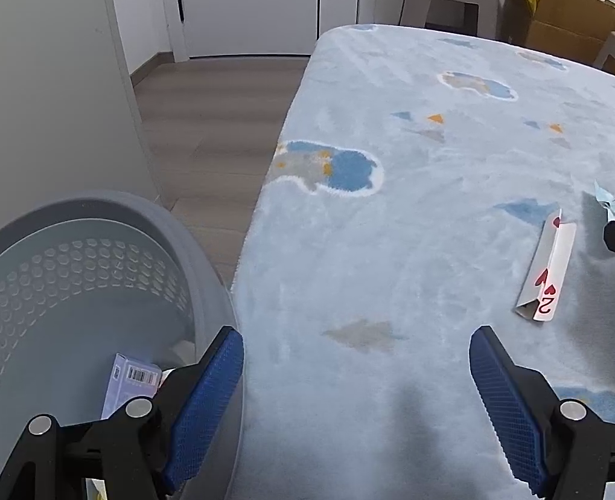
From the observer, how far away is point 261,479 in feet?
0.424

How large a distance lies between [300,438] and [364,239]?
0.113 m

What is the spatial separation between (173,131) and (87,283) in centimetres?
98.5

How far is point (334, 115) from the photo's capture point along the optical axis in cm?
29.4

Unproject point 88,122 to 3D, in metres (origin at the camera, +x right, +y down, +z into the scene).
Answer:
(-0.395, -0.218, 0.548)

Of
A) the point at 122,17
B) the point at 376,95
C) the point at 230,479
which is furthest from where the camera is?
the point at 122,17

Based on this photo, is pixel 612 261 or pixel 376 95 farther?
pixel 376 95

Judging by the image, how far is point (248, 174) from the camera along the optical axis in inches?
38.18

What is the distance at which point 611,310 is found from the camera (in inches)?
6.45

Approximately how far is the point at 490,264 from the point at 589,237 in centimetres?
9.0

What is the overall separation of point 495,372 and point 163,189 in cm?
90.0

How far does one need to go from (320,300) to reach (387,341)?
39 mm

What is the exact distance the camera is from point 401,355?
0.162 metres

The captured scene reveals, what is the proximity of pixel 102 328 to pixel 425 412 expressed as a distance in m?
0.293

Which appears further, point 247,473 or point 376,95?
point 376,95

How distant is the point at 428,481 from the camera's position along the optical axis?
0.124 metres

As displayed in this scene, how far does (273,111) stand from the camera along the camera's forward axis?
117.3 centimetres

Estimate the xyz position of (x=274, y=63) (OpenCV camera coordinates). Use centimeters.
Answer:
(-15.8, -78.9, 143.9)

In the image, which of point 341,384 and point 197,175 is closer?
point 341,384

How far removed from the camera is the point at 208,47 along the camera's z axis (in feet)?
4.800

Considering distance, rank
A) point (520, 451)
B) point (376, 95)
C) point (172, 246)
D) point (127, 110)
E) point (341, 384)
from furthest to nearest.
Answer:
point (127, 110) > point (376, 95) > point (172, 246) > point (341, 384) > point (520, 451)

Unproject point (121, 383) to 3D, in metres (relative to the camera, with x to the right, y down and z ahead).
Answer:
(-0.183, 0.126, 0.310)

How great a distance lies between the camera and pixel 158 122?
3.879ft
